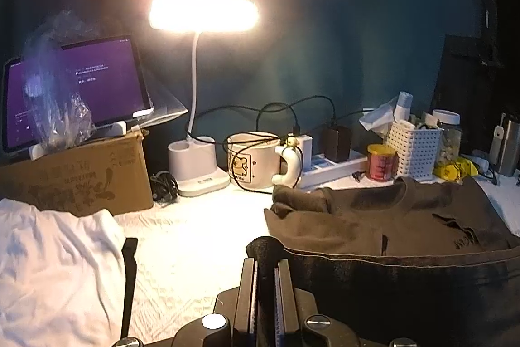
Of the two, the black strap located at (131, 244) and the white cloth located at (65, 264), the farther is the black strap.
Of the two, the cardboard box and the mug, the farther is the mug.
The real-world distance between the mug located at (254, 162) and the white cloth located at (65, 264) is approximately 13.2 in.
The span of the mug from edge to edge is 3.6 in.
